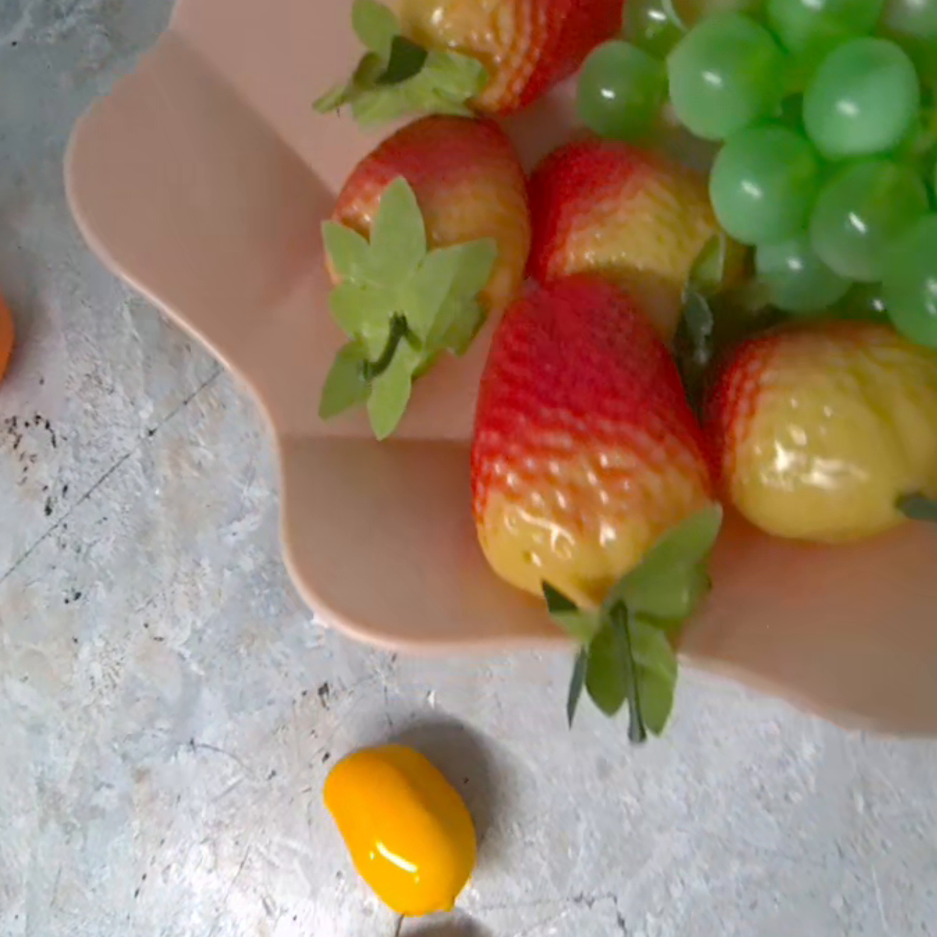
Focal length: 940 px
Physically, the red strawberry near (595, 508) is about 76 millimeters in length.
The width across the red strawberry near (595, 508) works out to 39 millimeters.
